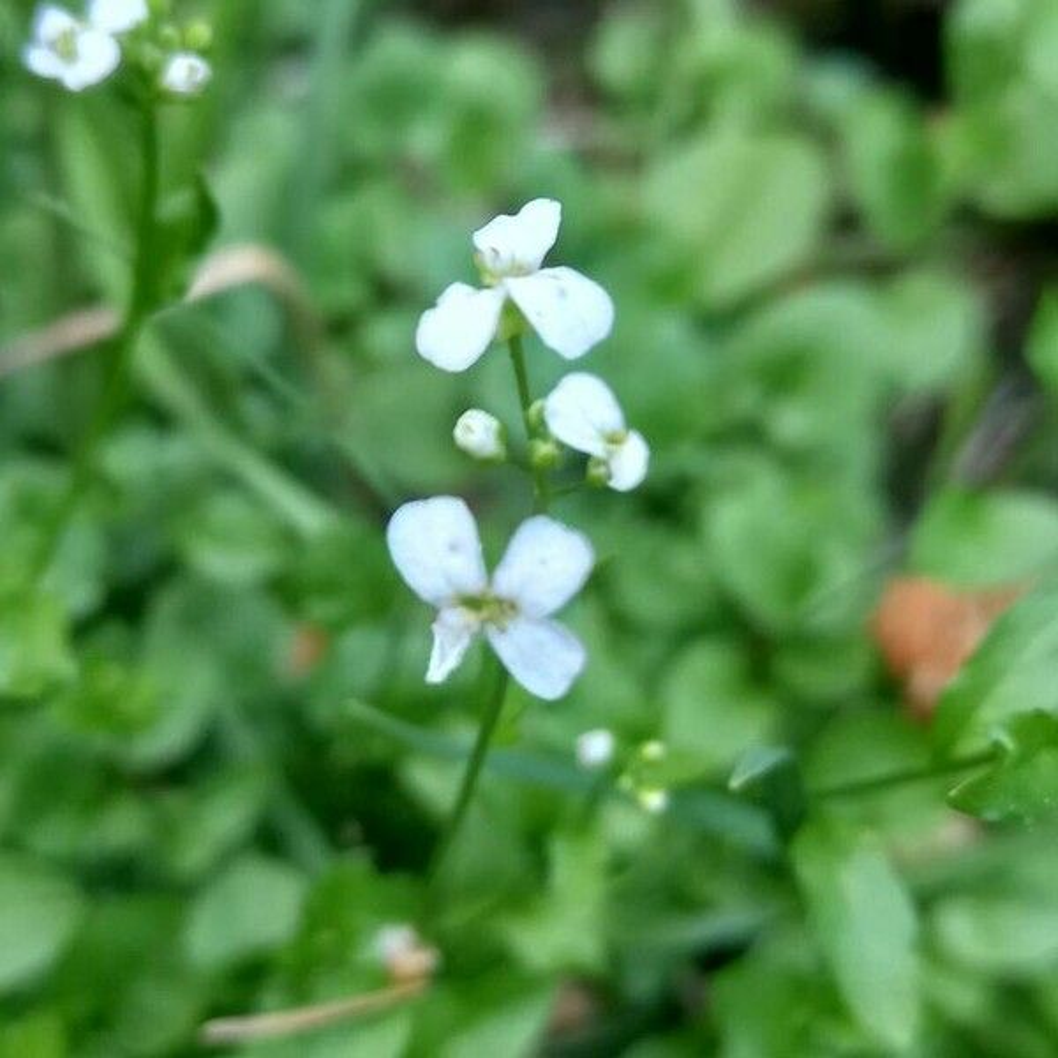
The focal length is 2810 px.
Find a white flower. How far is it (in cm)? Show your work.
Pixel: (499, 596)
Edges: (395, 514), (584, 660)
Apparent span = √((584 − 395)² + (660 − 514)²) = 239 px
True span ≈ 1.1 cm
Distance = focal length × true span / apparent span = 2810 × 1.1 / 239 = 12.9 cm
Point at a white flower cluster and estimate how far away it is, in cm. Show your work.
Pixel: (565, 418)
Edges: (505, 665), (536, 200)
Apparent span = √((536 − 505)² + (665 − 200)²) = 466 px
True span ≈ 2.1 cm
Distance = focal length × true span / apparent span = 2810 × 2.1 / 466 = 12.7 cm
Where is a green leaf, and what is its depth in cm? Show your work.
Pixel: (863, 926)
Edges: (822, 820), (907, 1046)
Apparent span = √((907 − 822)² + (1046 − 820)²) = 241 px
True span ≈ 1.3 cm
Distance = focal length × true span / apparent span = 2810 × 1.3 / 241 = 15.2 cm
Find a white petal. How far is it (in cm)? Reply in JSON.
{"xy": [563, 309], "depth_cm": 12.6}
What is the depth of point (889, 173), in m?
0.213
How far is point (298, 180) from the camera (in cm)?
20.9
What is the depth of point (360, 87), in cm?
21.9
